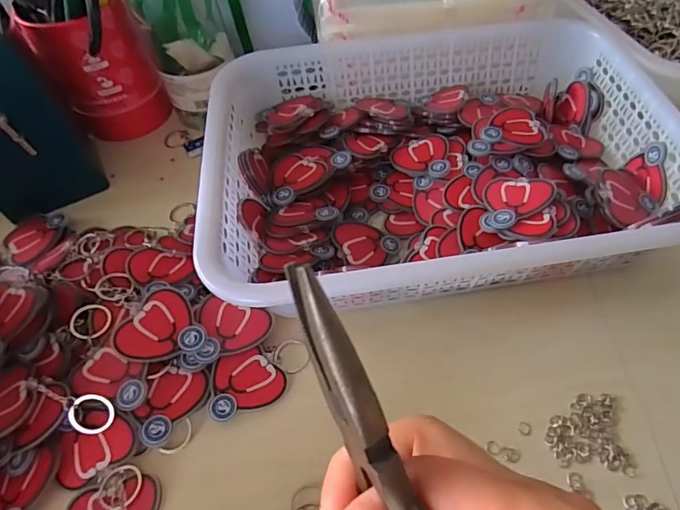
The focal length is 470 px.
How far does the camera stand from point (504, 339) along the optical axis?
32.1cm

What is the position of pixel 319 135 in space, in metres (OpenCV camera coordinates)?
(-0.016, -0.109, 0.428)

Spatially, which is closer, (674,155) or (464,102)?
(674,155)

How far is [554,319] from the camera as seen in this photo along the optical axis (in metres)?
0.329

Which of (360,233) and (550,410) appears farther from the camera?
(360,233)

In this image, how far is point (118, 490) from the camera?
0.980 ft

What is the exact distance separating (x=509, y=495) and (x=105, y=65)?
475 millimetres

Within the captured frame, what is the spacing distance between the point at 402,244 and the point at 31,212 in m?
0.334

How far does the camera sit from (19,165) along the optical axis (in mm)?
428

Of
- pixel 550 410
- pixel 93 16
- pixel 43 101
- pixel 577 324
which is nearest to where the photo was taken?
pixel 550 410

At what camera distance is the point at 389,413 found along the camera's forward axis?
0.312 meters

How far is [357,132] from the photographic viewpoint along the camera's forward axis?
1.419 ft

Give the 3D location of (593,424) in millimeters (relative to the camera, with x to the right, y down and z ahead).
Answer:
(163, 108, 288)

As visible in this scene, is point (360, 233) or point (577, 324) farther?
point (360, 233)

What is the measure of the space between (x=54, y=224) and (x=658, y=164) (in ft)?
1.627

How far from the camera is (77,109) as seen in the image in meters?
0.463

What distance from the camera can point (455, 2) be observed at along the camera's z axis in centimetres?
41.2

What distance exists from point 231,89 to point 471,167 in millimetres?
216

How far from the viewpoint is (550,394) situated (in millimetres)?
302

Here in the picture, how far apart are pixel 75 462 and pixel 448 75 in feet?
1.400

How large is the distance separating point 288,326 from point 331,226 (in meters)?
0.087

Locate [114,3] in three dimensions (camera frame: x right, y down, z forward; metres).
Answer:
(-0.195, -0.221, 0.426)

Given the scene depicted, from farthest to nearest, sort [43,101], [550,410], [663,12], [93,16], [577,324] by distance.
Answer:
[663,12] → [43,101] → [93,16] → [577,324] → [550,410]
